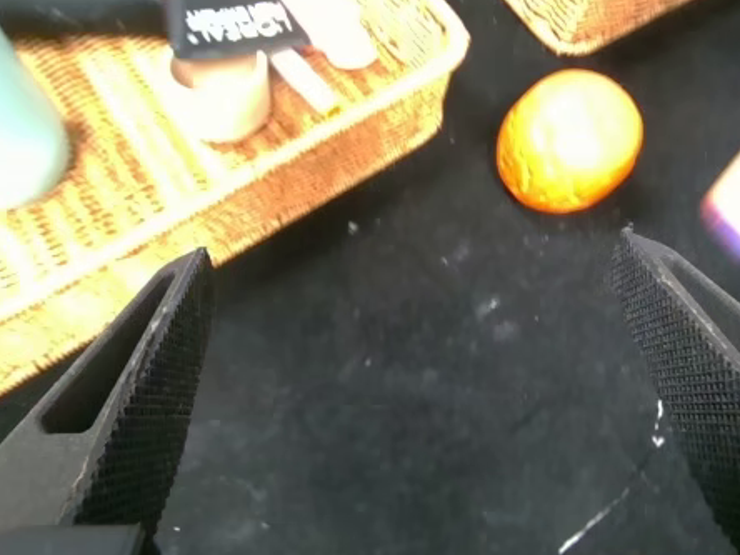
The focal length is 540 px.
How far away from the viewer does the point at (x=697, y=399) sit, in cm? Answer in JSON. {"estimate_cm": 9.1}
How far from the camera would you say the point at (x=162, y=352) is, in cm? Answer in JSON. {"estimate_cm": 9.3}
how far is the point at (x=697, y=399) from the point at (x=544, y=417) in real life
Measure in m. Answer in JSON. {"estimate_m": 0.200}
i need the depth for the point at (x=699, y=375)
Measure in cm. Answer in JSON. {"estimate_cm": 9.0}
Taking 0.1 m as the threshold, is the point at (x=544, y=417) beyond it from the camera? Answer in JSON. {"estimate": true}
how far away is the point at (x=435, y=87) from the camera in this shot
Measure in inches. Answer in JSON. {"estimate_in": 11.5}
